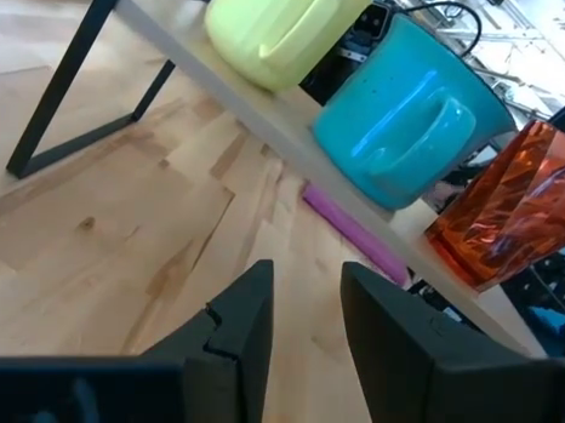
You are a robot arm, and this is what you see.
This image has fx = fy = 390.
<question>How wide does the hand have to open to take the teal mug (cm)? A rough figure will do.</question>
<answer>around 10 centimetres</answer>
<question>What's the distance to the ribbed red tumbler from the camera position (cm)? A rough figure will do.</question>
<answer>around 28 centimetres</answer>
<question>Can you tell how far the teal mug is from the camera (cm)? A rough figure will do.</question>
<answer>around 25 centimetres</answer>
